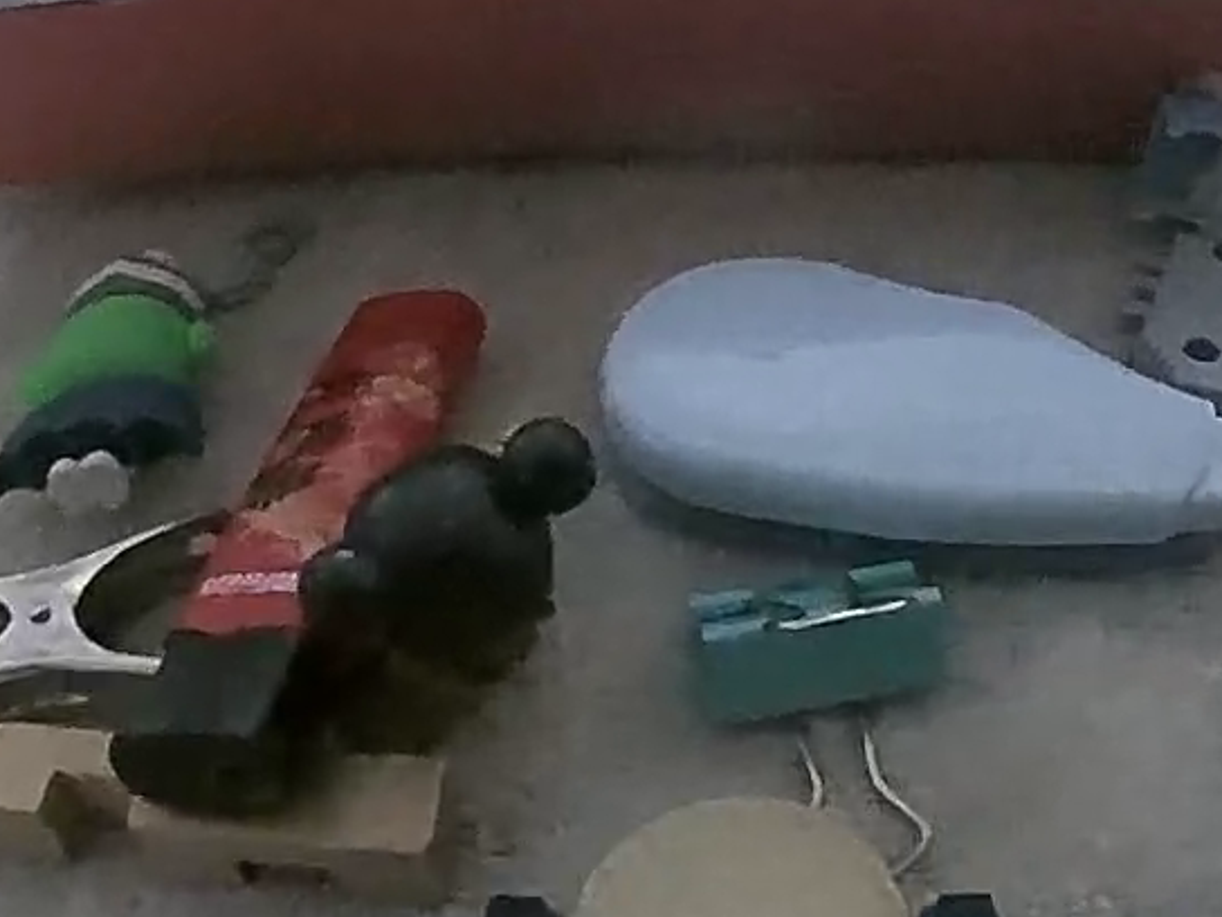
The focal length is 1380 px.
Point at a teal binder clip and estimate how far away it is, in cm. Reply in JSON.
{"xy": [816, 648], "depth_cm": 14.1}
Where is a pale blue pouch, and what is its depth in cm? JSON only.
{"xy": [883, 434], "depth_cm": 15.4}
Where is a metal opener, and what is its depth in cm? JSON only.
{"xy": [7, 632], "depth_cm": 14.4}
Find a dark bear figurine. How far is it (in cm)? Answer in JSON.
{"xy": [454, 580], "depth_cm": 12.6}
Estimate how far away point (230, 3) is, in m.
0.17
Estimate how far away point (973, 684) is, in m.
0.15
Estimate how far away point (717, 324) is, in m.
0.17
